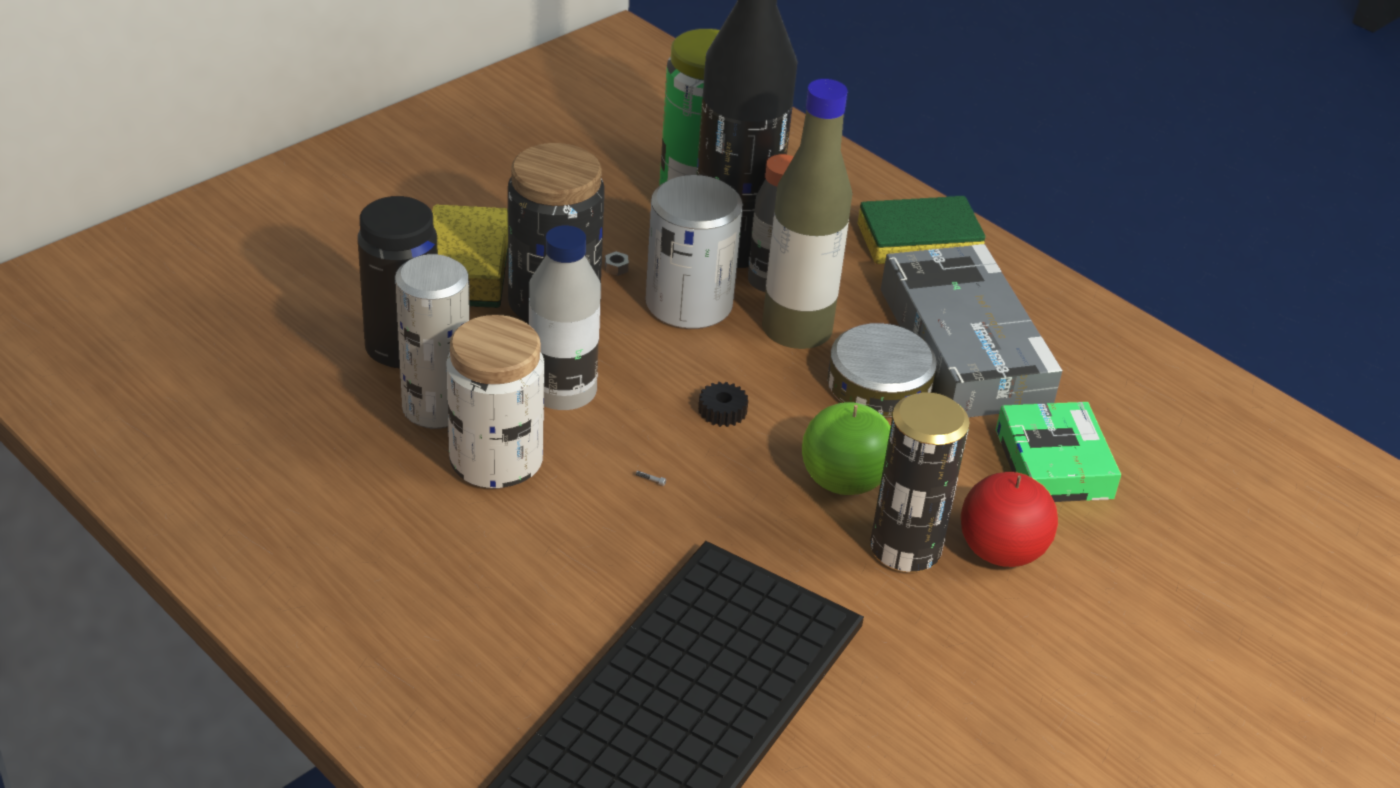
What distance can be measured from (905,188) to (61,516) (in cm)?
86.0

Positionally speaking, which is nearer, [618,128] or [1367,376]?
[618,128]

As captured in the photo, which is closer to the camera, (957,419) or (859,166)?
(957,419)

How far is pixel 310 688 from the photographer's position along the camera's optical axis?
3.992ft

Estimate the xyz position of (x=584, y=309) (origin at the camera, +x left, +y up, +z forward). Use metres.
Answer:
(0.087, 0.064, 1.387)

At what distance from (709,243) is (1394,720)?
2.037 ft

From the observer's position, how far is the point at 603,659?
48.59 inches

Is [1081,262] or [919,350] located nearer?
[919,350]

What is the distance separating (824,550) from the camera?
1.35 meters

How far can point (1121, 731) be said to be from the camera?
1234 mm

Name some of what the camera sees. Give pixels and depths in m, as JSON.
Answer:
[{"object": "jar", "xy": [495, 401], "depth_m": 1.309}]

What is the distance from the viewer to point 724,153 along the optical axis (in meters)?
1.53

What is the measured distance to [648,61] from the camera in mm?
1860

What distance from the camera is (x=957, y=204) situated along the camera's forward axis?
165.7 centimetres

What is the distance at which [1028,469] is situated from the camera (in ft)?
4.55

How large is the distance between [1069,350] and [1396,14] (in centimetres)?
276.1

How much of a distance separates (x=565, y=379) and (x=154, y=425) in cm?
31.5

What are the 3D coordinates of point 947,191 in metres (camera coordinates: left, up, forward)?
(-0.449, 0.367, 3.322)
